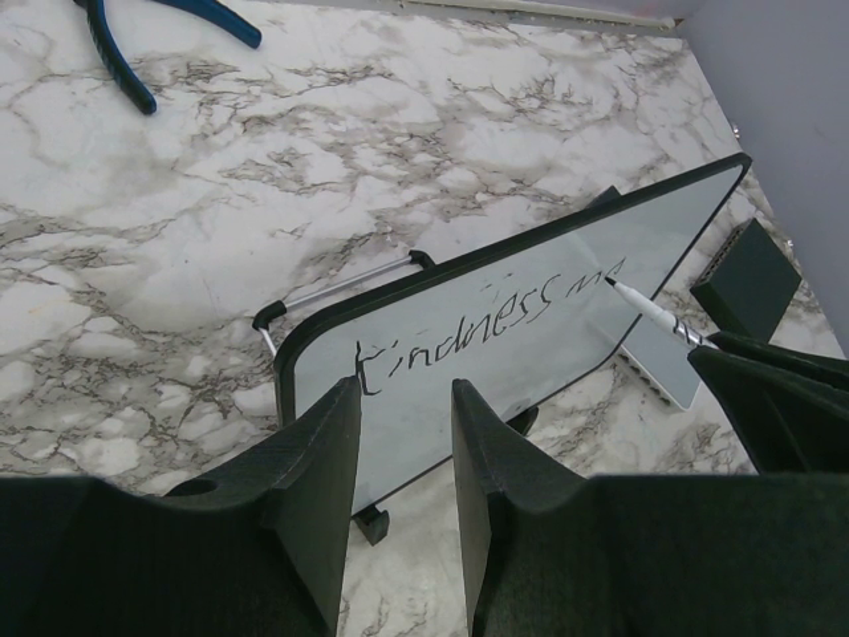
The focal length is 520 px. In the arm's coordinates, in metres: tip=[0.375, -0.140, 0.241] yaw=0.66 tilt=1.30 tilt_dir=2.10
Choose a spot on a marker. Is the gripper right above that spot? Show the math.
Marker: at (665, 319)
Where the gripper would land: (275, 474)
Offset right in the image ≈ 0.170 m
Offset up in the image ≈ 0.071 m
Image right, in the arm's axes = (cos(yaw), sin(yaw)) = (cos(0.66), sin(0.66)) = (0.790, 0.613)
Image up, in the arm's axes = (-sin(yaw), cos(yaw)) = (-0.613, 0.790)
Move = offset right * image right + offset up * image up = 0.170 * (0.790, 0.613) + 0.071 * (-0.613, 0.790) = (0.091, 0.160) m
Goal = tip + move = (0.375, -0.140) + (0.091, 0.160) = (0.466, 0.020) m
Distance to move = sqrt(0.091^2 + 0.160^2) = 0.184 m
Lined up (within 0.02 m)? 0.184 >= 0.02, so no
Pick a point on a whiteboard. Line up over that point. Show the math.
Whiteboard: at (520, 317)
Where the gripper would land: (275, 474)
Offset right in the image ≈ 0.084 m
Offset up in the image ≈ 0.061 m
Image right, in the arm's axes = (cos(yaw), sin(yaw)) = (cos(0.66), sin(0.66)) = (0.790, 0.613)
Image up, in the arm's axes = (-sin(yaw), cos(yaw)) = (-0.613, 0.790)
Move = offset right * image right + offset up * image up = 0.084 * (0.790, 0.613) + 0.061 * (-0.613, 0.790) = (0.029, 0.100) m
Goal = tip + move = (0.375, -0.140) + (0.029, 0.100) = (0.404, -0.040) m
Distance to move = sqrt(0.029^2 + 0.100^2) = 0.104 m
Lined up before the move (within 0.02 m)? 0.104 >= 0.02, so no
